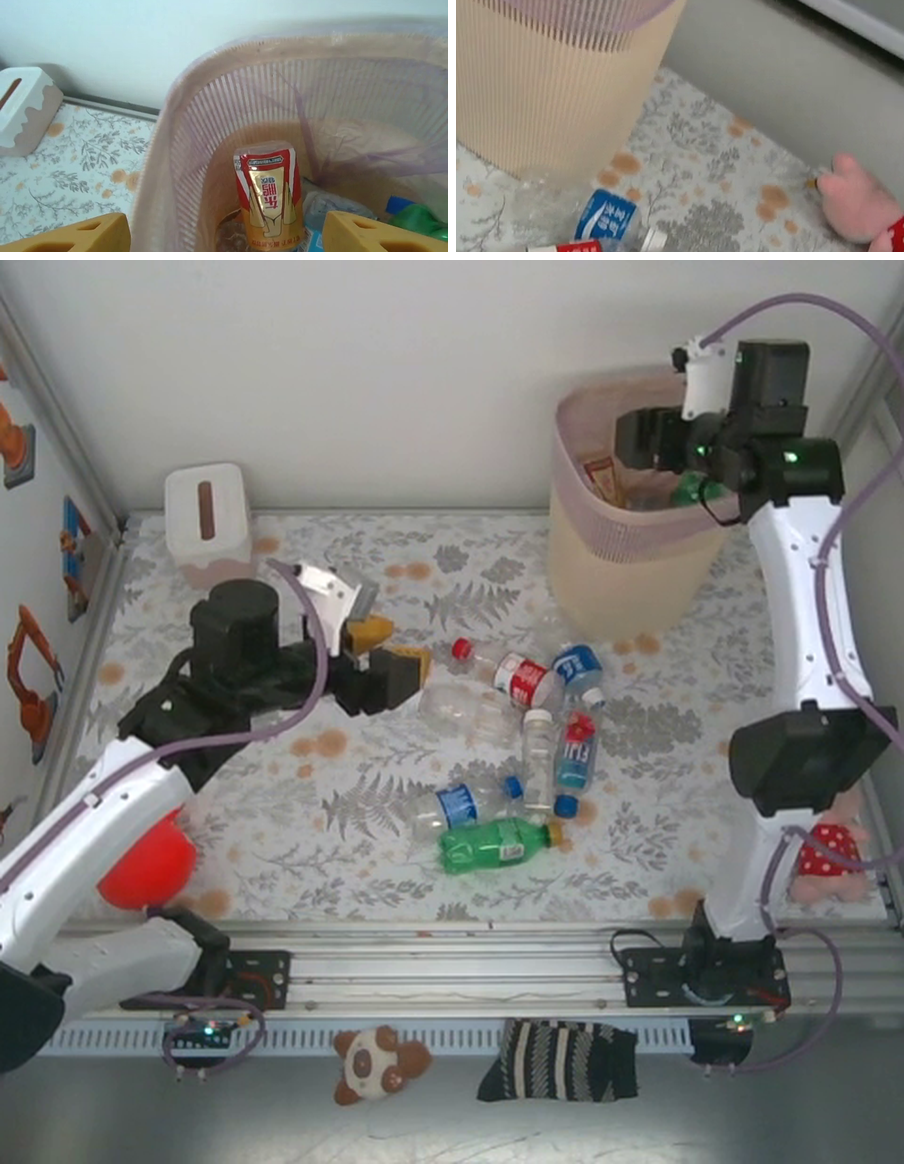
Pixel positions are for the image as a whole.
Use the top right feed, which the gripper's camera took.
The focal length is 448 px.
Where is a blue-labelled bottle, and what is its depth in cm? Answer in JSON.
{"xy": [604, 220], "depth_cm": 44.7}
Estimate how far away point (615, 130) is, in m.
0.521
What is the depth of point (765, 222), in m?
0.602
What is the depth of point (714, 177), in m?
0.635
